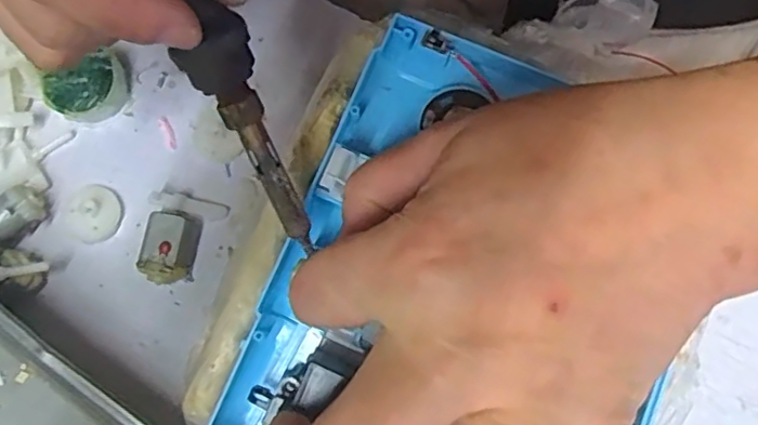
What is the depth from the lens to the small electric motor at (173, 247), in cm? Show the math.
Edge pixels: (178, 211), (159, 284)
Actual size across the view ≈ 3.1 cm
Apparent size = √((178 - 159)² + (284 - 211)²) = 75 px
Focal length ≈ 640 px
Distance from the camera = focal length · actual size / apparent size = 640 · 3.1 / 75 = 26.5 cm
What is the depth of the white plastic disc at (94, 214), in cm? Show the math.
Edge pixels: (94, 184), (94, 244)
Actual size across the view ≈ 2.5 cm
Apparent size = 244 - 184 = 60 px
Distance from the camera = focal length · actual size / apparent size = 640 · 2.5 / 60 = 26.7 cm
